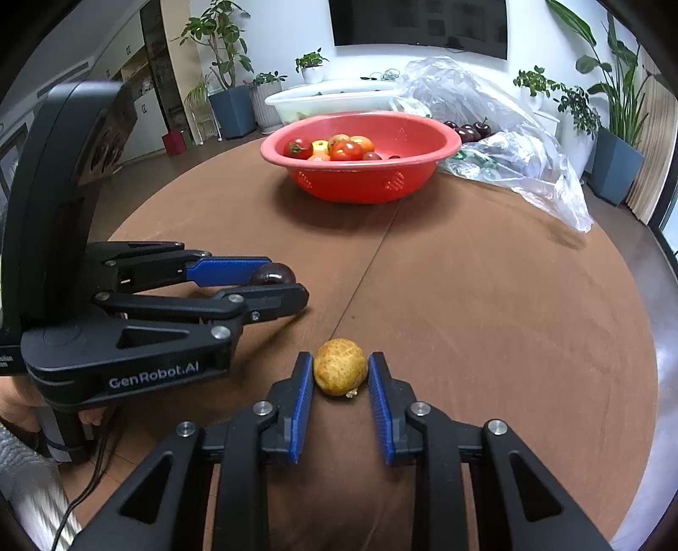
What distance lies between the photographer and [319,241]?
20.0 cm

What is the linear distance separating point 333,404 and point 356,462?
1.26 inches

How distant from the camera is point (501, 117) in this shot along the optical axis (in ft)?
0.82

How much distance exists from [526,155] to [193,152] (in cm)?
294.7

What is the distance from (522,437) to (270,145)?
0.30m

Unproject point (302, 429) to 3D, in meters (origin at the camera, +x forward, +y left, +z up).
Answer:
(0.078, 0.012, -0.045)

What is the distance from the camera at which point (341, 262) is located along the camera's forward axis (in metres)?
0.18

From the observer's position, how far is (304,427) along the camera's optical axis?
3.15 inches

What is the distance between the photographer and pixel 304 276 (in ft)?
0.58

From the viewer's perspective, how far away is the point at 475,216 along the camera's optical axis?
0.683ft

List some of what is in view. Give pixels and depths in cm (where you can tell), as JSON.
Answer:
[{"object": "small yellow-brown fruit", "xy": [340, 366], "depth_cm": 10.8}, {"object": "crumpled clear plastic bag", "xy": [508, 140]}, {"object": "dark fruit", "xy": [273, 273], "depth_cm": 15.2}]

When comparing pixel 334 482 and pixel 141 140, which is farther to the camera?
pixel 141 140

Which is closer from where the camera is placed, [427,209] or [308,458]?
[308,458]

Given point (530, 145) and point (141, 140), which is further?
point (141, 140)

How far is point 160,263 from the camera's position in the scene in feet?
0.41

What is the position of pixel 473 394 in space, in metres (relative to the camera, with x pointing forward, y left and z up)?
(0.115, -0.070, -0.053)

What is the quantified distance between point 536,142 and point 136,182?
325.6 cm

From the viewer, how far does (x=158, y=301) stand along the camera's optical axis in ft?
0.28
